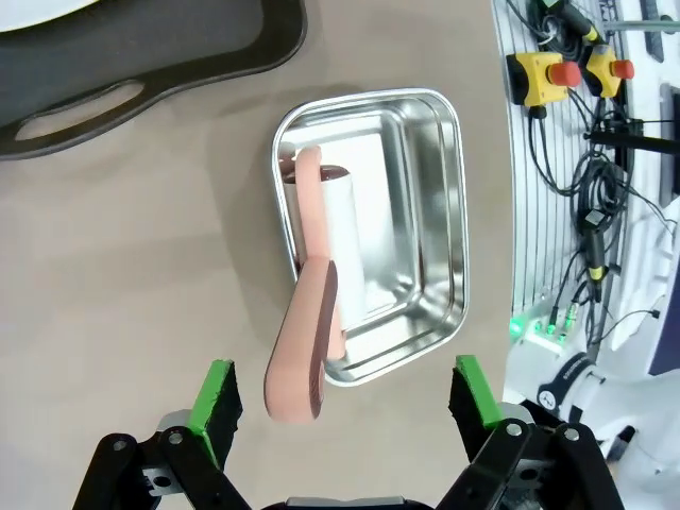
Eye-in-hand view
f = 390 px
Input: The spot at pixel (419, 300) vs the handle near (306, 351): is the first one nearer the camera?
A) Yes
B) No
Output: B) No
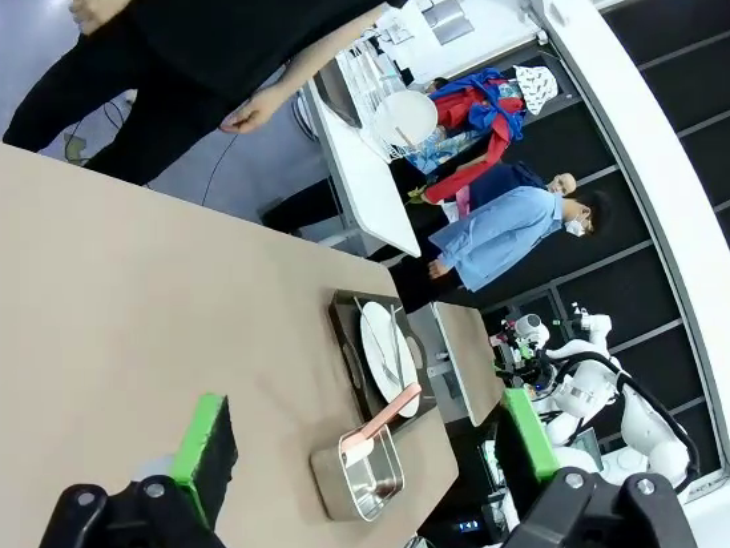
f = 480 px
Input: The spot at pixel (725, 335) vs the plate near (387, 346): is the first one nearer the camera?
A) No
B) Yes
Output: A) No
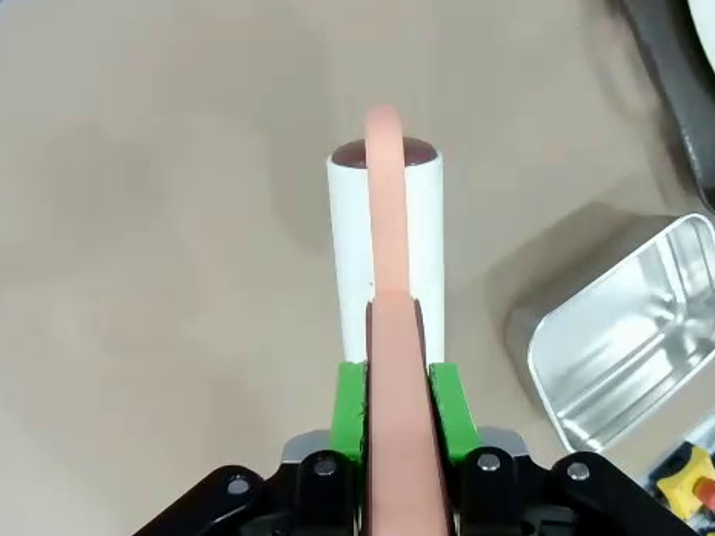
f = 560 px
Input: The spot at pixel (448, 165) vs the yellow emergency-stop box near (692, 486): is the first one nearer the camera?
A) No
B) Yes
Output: B) Yes
